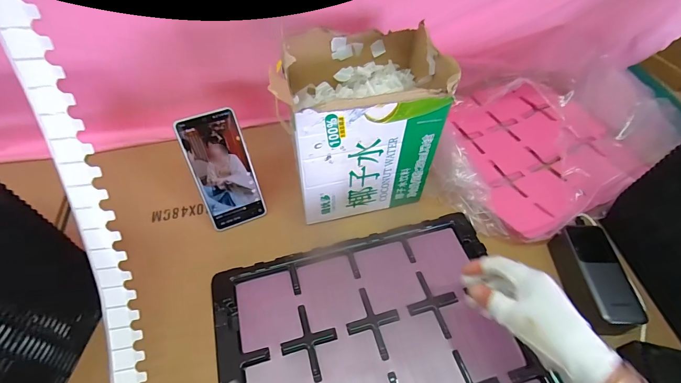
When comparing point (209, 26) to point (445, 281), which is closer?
point (445, 281)

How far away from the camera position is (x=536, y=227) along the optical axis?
1.650 feet

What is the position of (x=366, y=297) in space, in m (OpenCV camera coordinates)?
(0.034, 0.138, 0.452)

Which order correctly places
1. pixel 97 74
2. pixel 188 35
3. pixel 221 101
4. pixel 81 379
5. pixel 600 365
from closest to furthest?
pixel 600 365 → pixel 81 379 → pixel 97 74 → pixel 188 35 → pixel 221 101

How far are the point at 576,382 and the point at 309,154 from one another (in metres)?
0.332

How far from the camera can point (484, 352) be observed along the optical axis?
0.411 meters

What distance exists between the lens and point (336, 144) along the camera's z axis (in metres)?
0.404

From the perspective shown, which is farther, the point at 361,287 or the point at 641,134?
the point at 641,134

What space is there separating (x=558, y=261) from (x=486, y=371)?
0.189 m

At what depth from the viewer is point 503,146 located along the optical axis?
0.619 m

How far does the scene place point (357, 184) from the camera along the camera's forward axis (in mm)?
474

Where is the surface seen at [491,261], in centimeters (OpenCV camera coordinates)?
(16.3, 7.6, 37.7)

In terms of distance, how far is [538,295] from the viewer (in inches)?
13.01

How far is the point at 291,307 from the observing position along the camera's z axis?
0.443 m

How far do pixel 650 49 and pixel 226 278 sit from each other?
84.8cm

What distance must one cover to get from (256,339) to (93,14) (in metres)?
0.453

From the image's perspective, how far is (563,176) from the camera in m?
0.549

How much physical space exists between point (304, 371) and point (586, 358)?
27.9cm

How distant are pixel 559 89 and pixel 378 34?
32.5cm

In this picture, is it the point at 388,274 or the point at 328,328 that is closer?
the point at 328,328

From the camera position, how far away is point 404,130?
414 mm

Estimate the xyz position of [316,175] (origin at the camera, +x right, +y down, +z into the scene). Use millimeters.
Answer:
(-30, -20, 434)

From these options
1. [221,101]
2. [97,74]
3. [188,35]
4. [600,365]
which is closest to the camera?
[600,365]
